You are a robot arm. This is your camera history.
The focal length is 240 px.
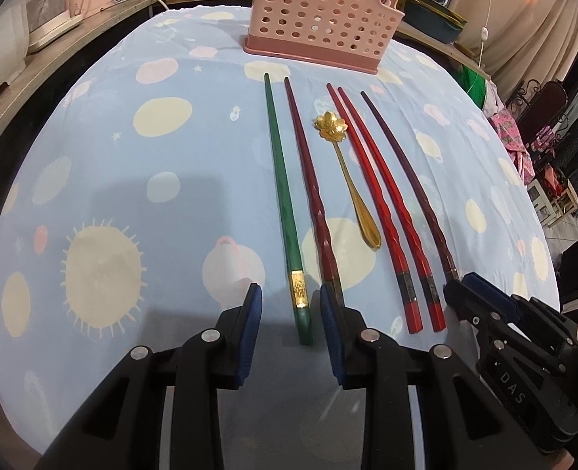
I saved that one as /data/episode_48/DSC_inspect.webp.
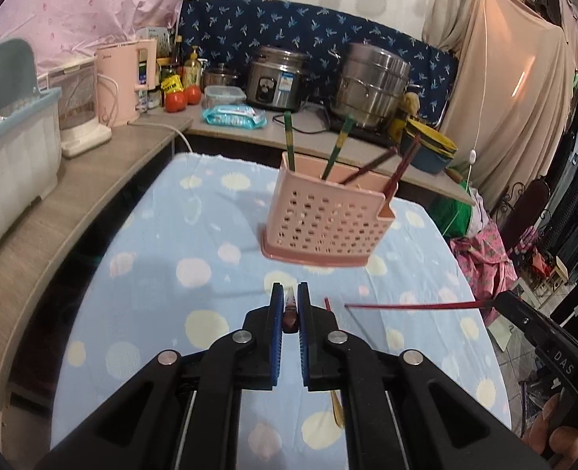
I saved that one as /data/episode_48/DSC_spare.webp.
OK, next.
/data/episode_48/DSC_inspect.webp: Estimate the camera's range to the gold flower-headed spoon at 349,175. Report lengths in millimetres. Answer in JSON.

{"value_mm": 172}

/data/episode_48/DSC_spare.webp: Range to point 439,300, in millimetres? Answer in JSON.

{"value_mm": 380}

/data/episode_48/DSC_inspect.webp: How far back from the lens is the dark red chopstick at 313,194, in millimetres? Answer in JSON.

{"value_mm": 157}

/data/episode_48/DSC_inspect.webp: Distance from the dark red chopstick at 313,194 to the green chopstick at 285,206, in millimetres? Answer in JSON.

{"value_mm": 21}

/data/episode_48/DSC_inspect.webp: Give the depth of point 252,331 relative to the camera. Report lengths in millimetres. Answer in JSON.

{"value_mm": 94}

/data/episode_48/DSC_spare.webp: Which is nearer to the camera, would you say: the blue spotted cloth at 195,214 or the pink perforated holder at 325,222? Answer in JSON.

{"value": "pink perforated holder"}

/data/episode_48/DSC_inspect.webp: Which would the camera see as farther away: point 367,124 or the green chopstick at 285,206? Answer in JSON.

{"value": "point 367,124"}

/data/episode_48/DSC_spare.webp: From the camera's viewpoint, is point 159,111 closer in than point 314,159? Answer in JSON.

{"value": false}

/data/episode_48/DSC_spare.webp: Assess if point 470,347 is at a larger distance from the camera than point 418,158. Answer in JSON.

{"value": false}

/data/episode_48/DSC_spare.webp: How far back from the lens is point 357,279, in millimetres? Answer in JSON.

{"value_mm": 379}

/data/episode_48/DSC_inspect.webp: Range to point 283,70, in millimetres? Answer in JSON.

{"value_mm": 219}

